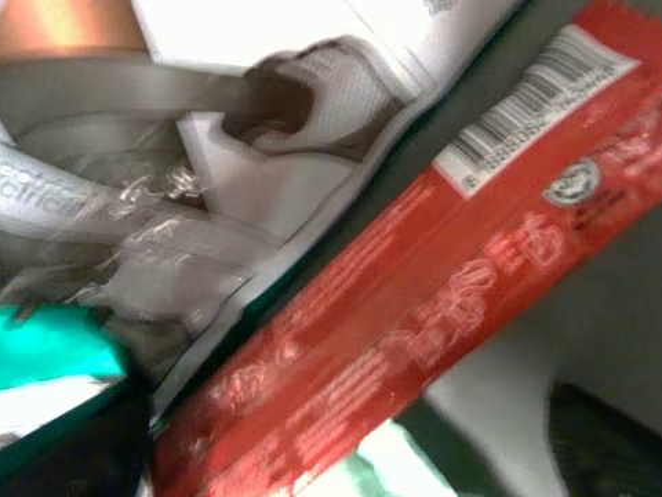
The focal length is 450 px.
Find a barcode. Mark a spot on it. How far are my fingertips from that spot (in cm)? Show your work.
Where the fingertips would meet: pixel (350, 407), depth ≈ 9.5 cm
Barcode: pixel (577, 68), depth ≈ 7.0 cm
Ahead = object depth - fingertip depth = 7.0 - 9.5 = -2.5 cm
Right of the fingertips ≈ 3.6 cm
Down from the fingertips ≈ -6.2 cm
Distance = √(ahead² + right² + down²) = √((-2.5)² + 3.6² + (-6.2)²) = 7.6 cm
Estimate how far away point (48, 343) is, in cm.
7.2
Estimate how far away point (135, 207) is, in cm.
6.4
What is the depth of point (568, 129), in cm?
7.0
